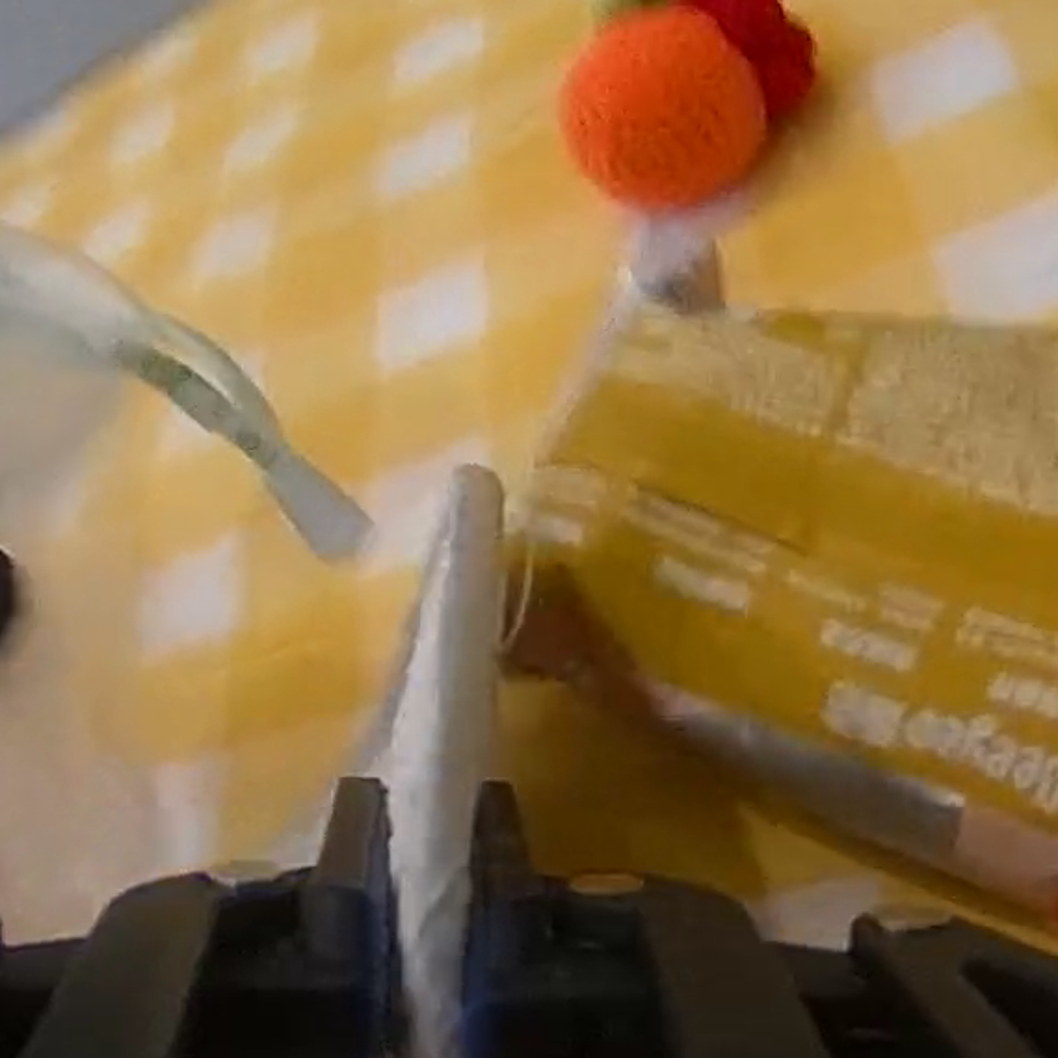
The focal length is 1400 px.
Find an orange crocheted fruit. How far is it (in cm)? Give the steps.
Position in the image: (661, 106)
Endpoints: (594, 34), (725, 190)
Apparent size = sqrt((725 - 594)^2 + (190 - 34)^2) = 204 px
Actual size ≈ 4.1 cm
Depth = focal length * actual size / apparent size = 1400 * 4.1 / 204 = 28.1 cm
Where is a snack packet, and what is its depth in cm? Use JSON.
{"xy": [930, 577], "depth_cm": 16.6}
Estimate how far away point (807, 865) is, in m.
0.183
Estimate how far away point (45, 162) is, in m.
0.509
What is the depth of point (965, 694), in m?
0.158
